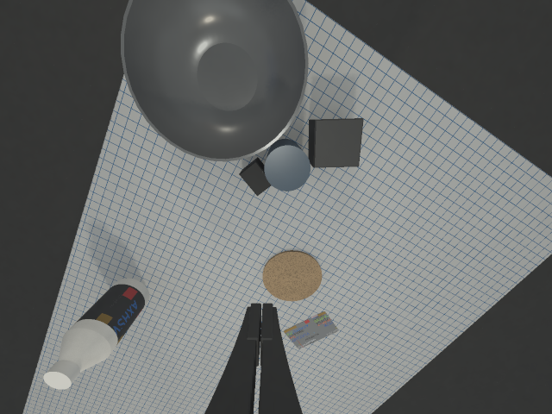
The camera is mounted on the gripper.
Query: At what distance from the camera does the bottle at x=97, y=331 appear?
(A) 542 mm (B) 299 mm
Result: B
Query: Can you tell if the card at x=311, y=330 is closer to the camera than the block at x=255, y=176?
(A) Yes (B) No
Result: B
Query: In this image, is the cube at x=335, y=142 over 100 mm away from the camera?
(A) Yes (B) No
Result: A
Query: Of the two, the coaster at x=291, y=275 and the bowl at x=216, y=72, which one is farther back?
(A) the bowl (B) the coaster
Result: B
